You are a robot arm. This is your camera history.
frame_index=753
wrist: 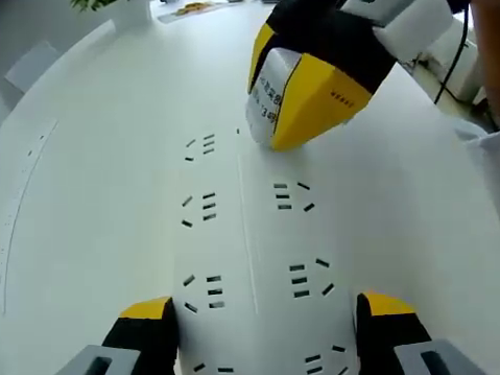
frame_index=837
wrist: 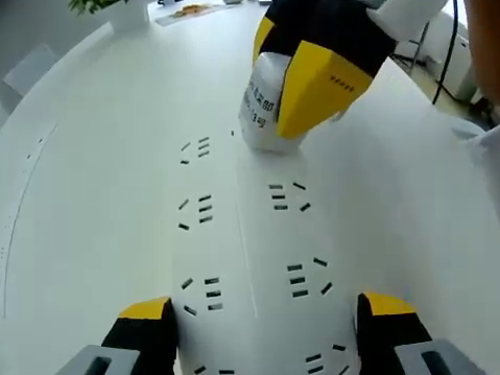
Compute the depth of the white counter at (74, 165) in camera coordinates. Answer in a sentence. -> The distance between the lens and the white counter at (74, 165) is 0.187 m.
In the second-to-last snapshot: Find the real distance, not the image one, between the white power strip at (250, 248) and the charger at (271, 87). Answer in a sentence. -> Between the white power strip at (250, 248) and the charger at (271, 87), the distance is 0.076 m.
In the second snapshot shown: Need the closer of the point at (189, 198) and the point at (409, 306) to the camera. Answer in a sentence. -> Measured from the camera, the closer of the point at (189, 198) and the point at (409, 306) is the point at (409, 306).
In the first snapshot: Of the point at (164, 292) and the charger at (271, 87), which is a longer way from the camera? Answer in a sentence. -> Between the point at (164, 292) and the charger at (271, 87), the one lying at greater depth is the point at (164, 292).
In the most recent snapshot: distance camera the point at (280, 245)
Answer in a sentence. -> The camera is separated from the point at (280, 245) by 0.102 m.
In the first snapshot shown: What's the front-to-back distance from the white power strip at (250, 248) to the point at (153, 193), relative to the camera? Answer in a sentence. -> Relative to the camera, the point at (153, 193) is deeper than the white power strip at (250, 248) by 0.057 m.
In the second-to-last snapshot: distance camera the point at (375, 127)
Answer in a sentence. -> From the lens, the point at (375, 127) is about 0.183 m away.
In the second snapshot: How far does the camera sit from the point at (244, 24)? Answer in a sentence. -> The distance between the camera and the point at (244, 24) comes out to 0.368 m.
